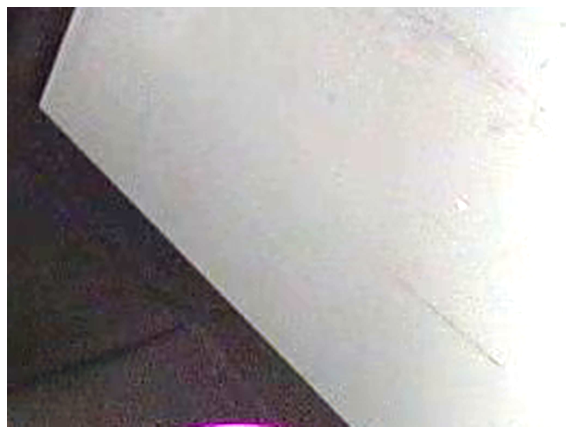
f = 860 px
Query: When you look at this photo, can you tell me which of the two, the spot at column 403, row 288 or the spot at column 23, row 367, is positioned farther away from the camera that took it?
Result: the spot at column 403, row 288
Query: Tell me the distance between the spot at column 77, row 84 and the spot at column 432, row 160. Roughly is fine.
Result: about 17 inches
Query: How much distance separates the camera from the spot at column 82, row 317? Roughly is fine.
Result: about 17 inches
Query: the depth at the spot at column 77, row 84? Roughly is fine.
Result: about 38 inches
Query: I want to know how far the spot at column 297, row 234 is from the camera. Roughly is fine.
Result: about 33 inches
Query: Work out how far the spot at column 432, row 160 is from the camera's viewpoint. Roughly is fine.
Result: about 29 inches
